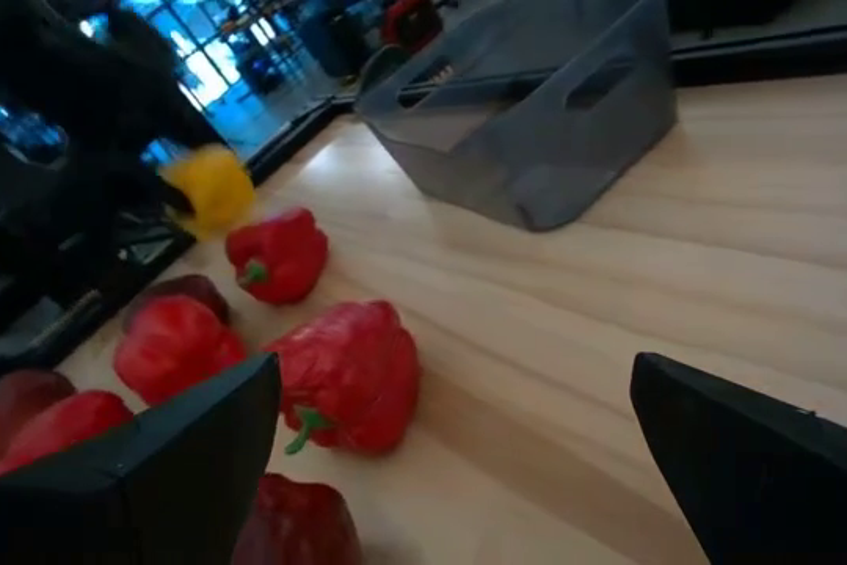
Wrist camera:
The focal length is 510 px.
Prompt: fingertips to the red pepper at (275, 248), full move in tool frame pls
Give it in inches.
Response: Go 4.4 in to the left, 2.0 in down and 10.5 in forward.

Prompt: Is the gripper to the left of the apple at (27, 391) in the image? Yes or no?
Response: no

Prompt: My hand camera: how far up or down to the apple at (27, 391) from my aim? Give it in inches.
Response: Moving 6.3 in down aligns it.

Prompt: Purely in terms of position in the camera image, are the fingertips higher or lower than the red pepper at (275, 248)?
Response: In the camera image, the fingertips appear lower than the red pepper at (275, 248).

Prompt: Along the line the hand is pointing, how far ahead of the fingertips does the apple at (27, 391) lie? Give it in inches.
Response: About 9.7 in, forward only.

